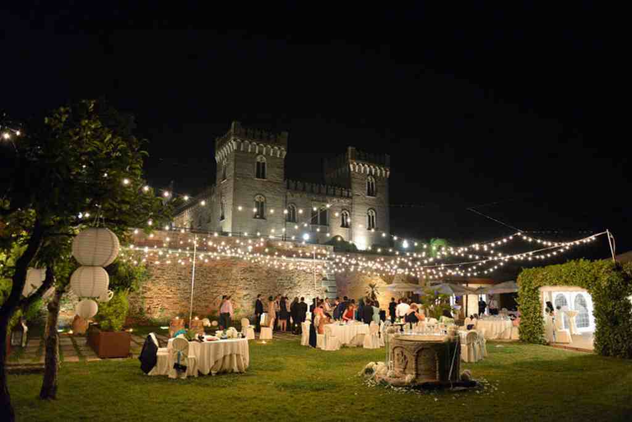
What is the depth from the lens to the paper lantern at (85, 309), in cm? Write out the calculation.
Edges: (75, 309), (98, 309)
True size across the view ≈ 27.7 cm
Size in pixels = 98 − 75 = 23 px
Focal length ≈ 450 px
Distance = focal length × true size / size in pixels = 450 × 27.7 / 23 = 542.0 cm
